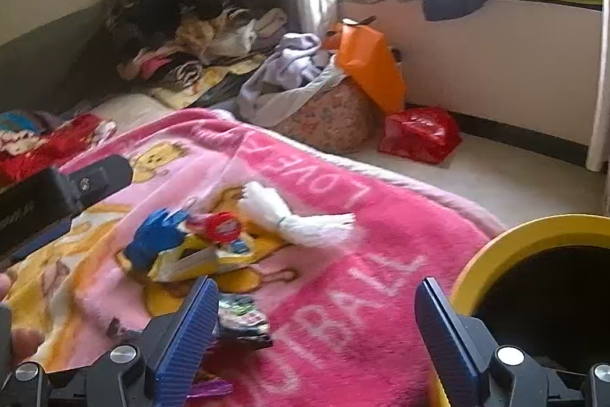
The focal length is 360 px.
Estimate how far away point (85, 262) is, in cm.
34.9
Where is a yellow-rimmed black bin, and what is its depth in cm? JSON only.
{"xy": [604, 336], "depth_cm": 24.7}
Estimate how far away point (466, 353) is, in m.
0.079
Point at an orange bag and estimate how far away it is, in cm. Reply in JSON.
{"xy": [371, 68], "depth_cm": 145.8}
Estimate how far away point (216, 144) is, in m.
0.634
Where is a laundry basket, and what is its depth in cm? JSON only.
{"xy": [320, 103], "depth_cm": 146.4}
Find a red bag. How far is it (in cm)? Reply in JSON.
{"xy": [418, 135], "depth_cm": 144.3}
